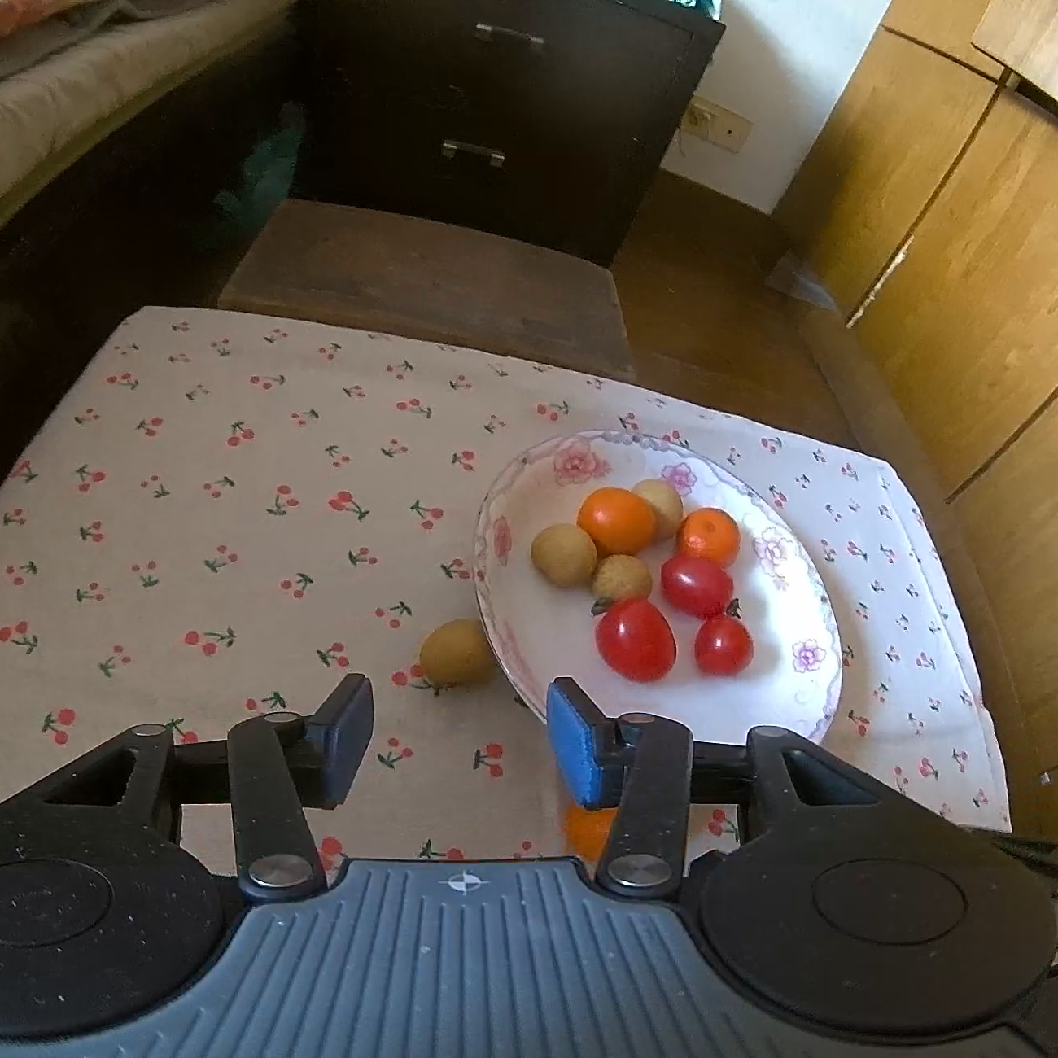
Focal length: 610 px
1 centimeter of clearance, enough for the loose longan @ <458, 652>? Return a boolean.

false

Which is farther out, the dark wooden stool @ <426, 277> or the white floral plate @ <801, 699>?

dark wooden stool

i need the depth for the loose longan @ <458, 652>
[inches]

8.6

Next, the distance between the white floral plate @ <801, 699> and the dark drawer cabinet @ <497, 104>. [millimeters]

834

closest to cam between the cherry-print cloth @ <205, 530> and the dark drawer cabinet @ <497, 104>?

cherry-print cloth

